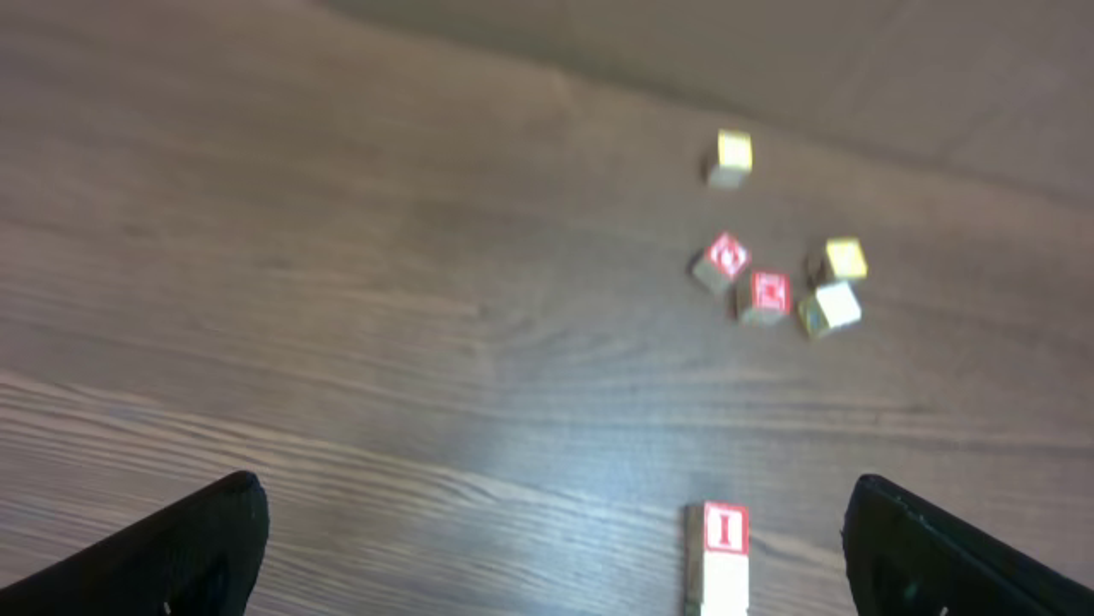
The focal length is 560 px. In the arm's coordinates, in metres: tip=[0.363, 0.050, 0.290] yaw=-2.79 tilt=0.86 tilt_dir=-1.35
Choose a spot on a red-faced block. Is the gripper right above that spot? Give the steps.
Red-faced block: pixel (720, 266)
Where the gripper would land: (480, 531)
Error right in the image ≈ 0.175 m
Error up in the image ≈ 0.193 m
Image right, in the arm's axes = (cos(yaw), sin(yaw)) = (cos(-2.79), sin(-2.79)) = (-0.939, -0.344)
Image up, in the arm's axes = (-sin(yaw), cos(yaw)) = (0.344, -0.939)
Move = error right · image right + error up · image up = 0.175 · (-0.939, -0.344) + 0.193 · (0.344, -0.939) = (-0.098, -0.241) m
Target = tip + move = (0.363, 0.050) + (-0.098, -0.241) = (0.265, -0.191) m
Distance to move = √((-0.098)² + (-0.241)²) = 0.260 m
Lined up (within 0.02 m)? 0.260 ≥ 0.02, so no
